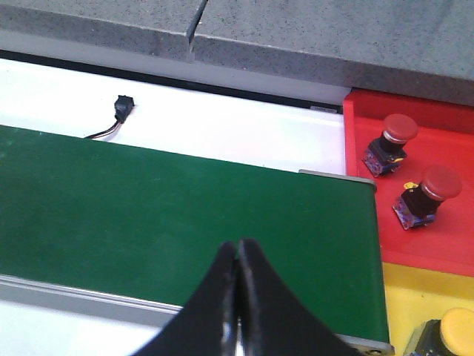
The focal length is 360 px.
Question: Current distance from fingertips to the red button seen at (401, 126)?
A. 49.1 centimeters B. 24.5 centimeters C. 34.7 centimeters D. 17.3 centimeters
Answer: C.

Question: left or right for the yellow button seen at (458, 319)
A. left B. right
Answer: B.

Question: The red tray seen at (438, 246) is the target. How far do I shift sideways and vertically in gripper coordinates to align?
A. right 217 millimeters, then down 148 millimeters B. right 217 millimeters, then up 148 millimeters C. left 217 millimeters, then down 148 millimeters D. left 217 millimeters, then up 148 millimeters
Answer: A.

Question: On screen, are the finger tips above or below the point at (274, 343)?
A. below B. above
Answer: B.

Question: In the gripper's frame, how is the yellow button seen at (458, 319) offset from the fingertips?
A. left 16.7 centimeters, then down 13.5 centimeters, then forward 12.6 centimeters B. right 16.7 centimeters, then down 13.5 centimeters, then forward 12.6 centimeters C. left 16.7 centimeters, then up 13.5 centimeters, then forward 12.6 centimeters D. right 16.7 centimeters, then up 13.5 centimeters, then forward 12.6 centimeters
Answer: B.

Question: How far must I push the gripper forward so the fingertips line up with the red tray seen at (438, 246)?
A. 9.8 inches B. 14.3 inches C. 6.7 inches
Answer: A.

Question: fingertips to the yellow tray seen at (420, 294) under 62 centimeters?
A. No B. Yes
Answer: B.

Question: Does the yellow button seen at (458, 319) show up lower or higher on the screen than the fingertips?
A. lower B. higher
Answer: A.

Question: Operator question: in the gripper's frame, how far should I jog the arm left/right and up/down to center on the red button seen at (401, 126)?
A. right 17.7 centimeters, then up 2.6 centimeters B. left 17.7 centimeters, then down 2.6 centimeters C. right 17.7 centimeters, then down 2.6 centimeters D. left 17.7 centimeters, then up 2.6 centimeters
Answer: C.

